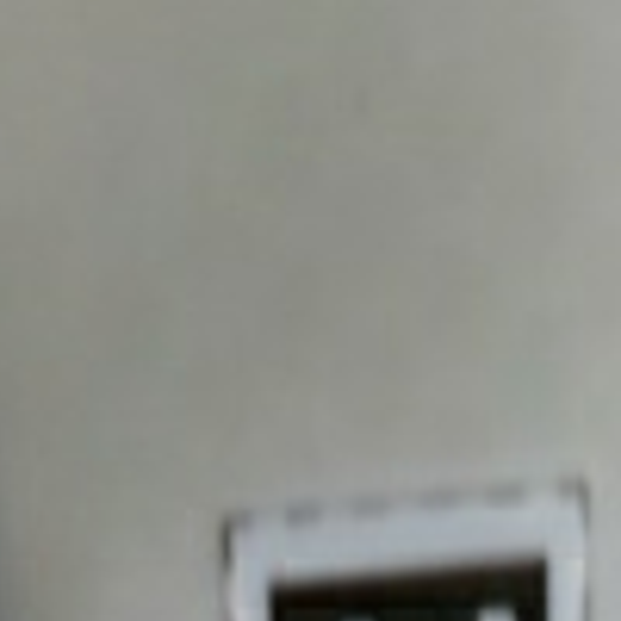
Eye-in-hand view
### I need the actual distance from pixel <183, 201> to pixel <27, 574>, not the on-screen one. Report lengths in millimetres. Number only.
18

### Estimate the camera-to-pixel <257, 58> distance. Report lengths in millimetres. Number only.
63

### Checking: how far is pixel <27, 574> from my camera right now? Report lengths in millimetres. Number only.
69

